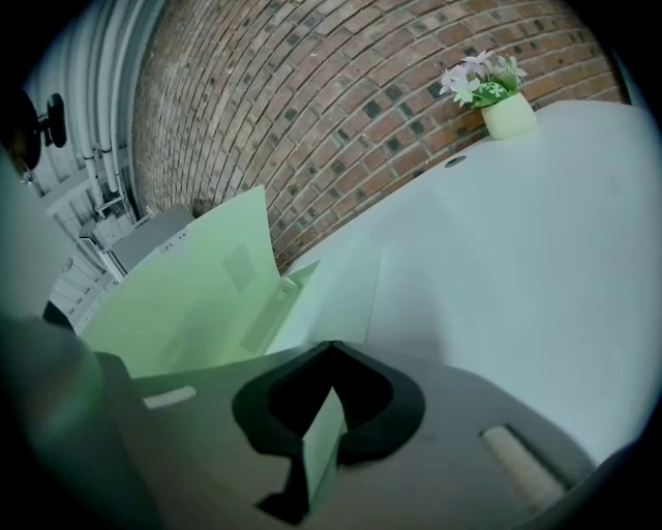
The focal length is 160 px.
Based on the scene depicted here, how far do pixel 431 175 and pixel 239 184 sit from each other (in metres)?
0.735

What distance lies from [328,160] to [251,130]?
32.1 centimetres

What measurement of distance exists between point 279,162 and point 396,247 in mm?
517

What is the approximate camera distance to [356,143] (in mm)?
394

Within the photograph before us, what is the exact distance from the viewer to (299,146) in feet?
1.453

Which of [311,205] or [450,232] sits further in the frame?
[311,205]

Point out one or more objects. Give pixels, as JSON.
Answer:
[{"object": "raised cover", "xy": [198, 290]}, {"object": "flower pot", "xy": [485, 93]}]

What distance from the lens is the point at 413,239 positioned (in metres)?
0.221

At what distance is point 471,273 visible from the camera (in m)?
0.117

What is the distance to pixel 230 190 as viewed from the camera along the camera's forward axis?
2.096 ft

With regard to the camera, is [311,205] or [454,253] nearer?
[454,253]

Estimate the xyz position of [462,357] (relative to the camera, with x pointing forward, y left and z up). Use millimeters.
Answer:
(81, -94, -67)

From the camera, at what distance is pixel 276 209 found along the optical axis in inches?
25.07

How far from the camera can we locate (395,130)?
33.9 cm

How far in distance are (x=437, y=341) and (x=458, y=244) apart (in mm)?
113

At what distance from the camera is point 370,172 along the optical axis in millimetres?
439

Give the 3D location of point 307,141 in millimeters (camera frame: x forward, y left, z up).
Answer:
(425, 72, 394)

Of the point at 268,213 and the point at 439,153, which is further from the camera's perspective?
the point at 268,213
